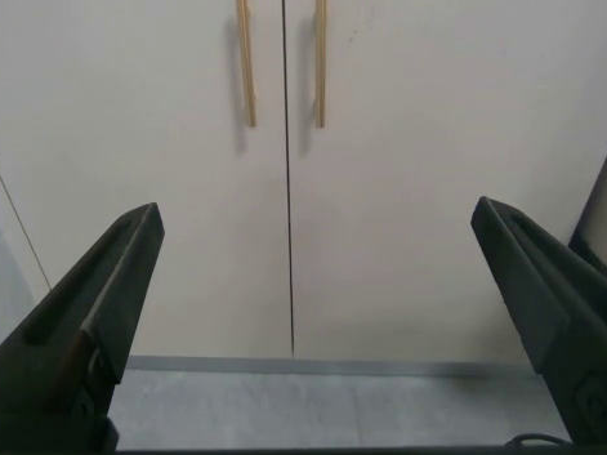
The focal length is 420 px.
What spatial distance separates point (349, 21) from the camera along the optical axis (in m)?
0.441

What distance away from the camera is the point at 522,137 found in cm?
51.1

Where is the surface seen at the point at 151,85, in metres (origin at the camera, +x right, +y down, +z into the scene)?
(-0.176, -0.164, 0.479)

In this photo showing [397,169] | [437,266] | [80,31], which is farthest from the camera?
[437,266]

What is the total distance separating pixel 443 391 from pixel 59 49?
2.747 ft

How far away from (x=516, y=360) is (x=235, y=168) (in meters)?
0.593

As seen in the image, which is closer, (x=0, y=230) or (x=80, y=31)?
(x=80, y=31)

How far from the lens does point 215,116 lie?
0.499 m

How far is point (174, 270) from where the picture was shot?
63.3 cm

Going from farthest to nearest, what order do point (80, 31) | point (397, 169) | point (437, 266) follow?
point (437, 266), point (397, 169), point (80, 31)

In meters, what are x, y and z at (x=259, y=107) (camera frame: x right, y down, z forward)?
(-0.052, -0.141, 0.493)

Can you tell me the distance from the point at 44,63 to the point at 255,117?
24.7 cm

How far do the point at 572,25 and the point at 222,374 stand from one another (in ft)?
2.557

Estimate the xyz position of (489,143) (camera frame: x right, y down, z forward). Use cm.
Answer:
(22.5, -10.2, 51.6)

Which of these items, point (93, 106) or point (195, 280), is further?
point (195, 280)

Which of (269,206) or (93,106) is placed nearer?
(93,106)

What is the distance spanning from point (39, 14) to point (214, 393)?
0.672 metres

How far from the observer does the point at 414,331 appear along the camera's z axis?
0.707m

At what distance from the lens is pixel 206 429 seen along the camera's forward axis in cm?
75.3

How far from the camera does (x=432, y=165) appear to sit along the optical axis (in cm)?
53.3

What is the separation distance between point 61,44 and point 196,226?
26.9cm

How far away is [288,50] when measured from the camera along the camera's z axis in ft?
1.500

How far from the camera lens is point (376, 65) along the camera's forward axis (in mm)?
466
